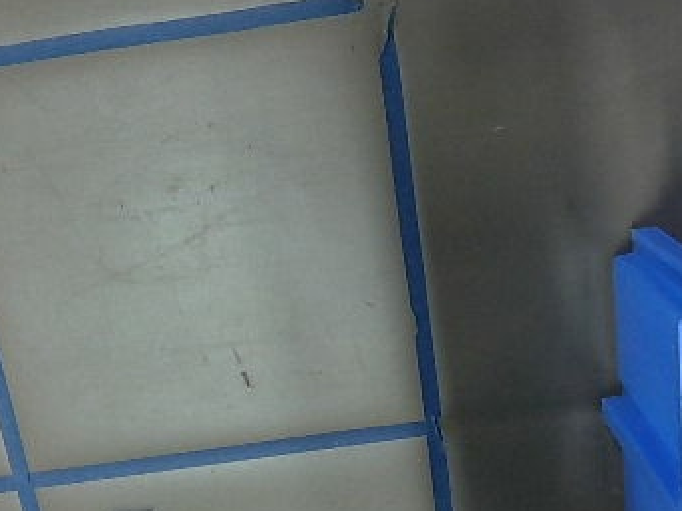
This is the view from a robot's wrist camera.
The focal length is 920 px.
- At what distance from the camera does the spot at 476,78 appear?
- 18.6 in.
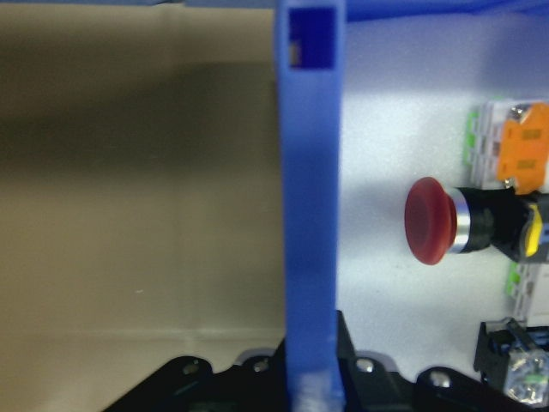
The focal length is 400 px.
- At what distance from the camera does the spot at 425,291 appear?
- 11.9 in.
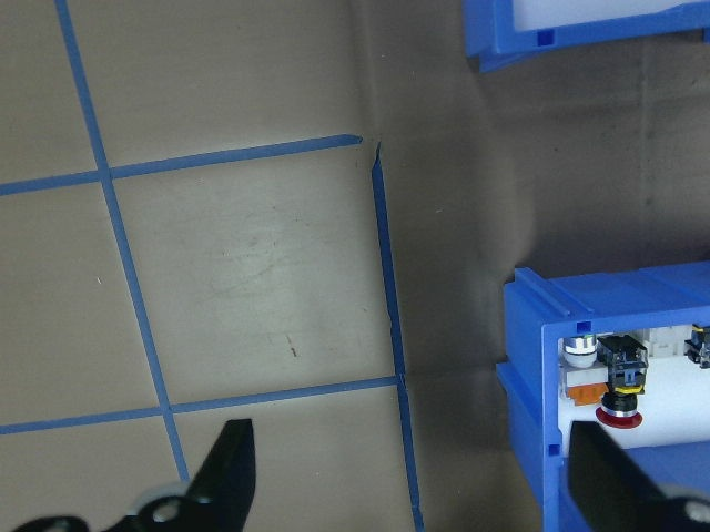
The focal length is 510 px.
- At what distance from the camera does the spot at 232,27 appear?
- 16.9 in.
